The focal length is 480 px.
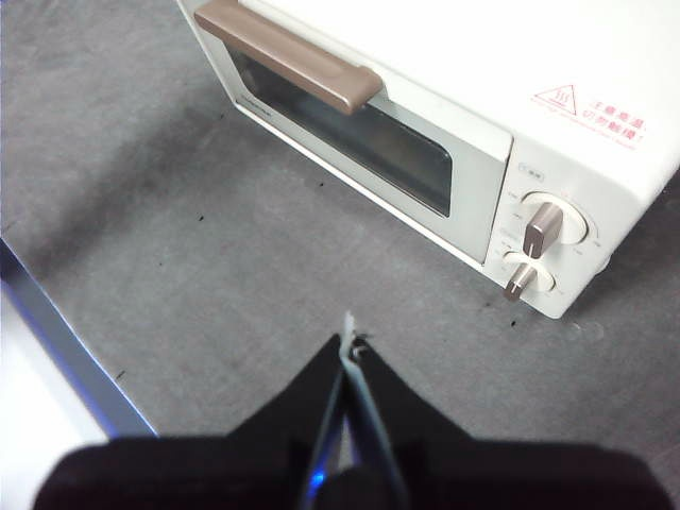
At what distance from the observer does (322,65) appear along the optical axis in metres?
0.27

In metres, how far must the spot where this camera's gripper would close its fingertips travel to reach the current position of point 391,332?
0.27

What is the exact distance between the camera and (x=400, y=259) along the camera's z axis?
421 millimetres

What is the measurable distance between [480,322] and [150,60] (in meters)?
0.48

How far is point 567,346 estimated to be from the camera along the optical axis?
37.1 centimetres

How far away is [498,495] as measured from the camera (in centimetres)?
5.4

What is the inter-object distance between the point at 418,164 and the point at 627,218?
5.40 inches

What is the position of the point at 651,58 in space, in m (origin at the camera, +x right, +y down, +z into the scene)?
(0.142, -0.091, 0.225)

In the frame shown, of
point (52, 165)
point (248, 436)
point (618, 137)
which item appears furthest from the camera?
point (52, 165)

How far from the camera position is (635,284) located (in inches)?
15.05

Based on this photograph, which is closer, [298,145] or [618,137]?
[618,137]

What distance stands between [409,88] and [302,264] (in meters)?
0.22

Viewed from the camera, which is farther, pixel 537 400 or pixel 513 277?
pixel 537 400

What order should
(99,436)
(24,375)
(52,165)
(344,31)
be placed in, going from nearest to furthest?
(344,31) → (99,436) → (24,375) → (52,165)

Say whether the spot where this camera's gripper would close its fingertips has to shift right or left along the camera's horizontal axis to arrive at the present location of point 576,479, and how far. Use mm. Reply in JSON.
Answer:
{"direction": "right", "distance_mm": 25}

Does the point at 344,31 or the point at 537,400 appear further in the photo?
the point at 537,400

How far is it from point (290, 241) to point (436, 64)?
0.24 metres

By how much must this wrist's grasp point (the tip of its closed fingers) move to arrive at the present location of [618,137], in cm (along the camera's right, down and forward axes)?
(11.9, -7.7, 7.7)

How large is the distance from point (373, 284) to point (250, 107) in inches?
8.25

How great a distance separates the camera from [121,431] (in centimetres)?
39.4

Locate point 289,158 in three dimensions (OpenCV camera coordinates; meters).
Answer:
(-0.059, -0.096, 0.482)

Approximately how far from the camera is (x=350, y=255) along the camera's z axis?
42.9cm

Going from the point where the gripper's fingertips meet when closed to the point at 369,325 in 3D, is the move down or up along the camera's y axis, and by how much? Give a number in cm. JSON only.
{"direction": "down", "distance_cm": 3.4}

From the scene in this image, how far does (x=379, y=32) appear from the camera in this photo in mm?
259

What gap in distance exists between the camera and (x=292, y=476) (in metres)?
0.06

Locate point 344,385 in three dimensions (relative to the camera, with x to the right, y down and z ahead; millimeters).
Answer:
(-1, 31, 113)

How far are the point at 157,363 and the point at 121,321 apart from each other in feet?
0.19
